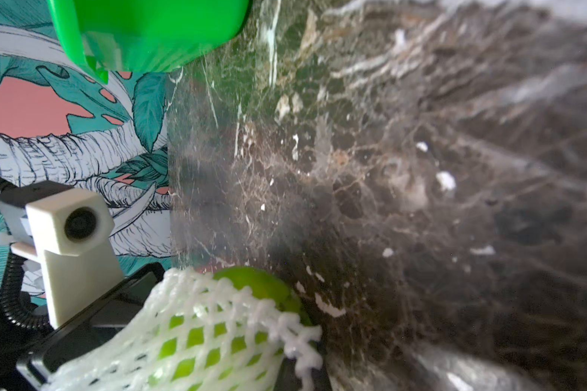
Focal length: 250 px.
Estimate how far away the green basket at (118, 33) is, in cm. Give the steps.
Physical size ≈ 9.7 cm
Edges: (59, 39), (230, 39)
Size in the image = 230 - 59 = 171 px
Depth = focal length × physical size / size in the image = 250 × 9.7 / 171 = 14.2 cm
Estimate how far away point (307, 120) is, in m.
0.124
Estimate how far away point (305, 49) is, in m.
0.122
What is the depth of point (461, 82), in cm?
6.7
